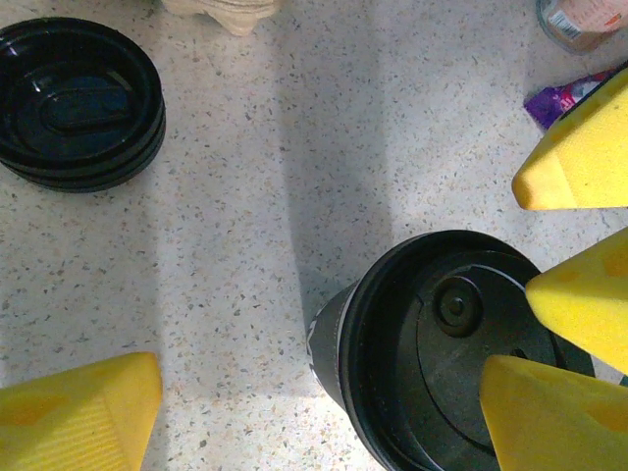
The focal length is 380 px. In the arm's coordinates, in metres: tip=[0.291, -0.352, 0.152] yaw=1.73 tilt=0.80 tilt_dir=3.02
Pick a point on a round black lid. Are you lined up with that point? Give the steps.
Round black lid: pixel (442, 304)
Spot straight below the gripper: (254, 358)
Gap right in the image ≈ 0.044 m
Gap up in the image ≈ 0.020 m
Image right, in the arm's axes = (cos(yaw), sin(yaw)) = (cos(1.73), sin(1.73)) = (-0.159, 0.987)
Image up, in the arm's axes = (-sin(yaw), cos(yaw)) = (-0.987, -0.159)
Move = gap right × image right + gap up × image up = 0.044 × (-0.159, 0.987) + 0.020 × (-0.987, -0.159) = (-0.027, 0.040) m
Goal = tip + move = (0.291, -0.352) + (-0.027, 0.040) = (0.264, -0.312) m
Length of the move = √((-0.027)² + 0.040²) = 0.048 m
Lined up (within 0.02 m)? 0.048 ≥ 0.02, so no
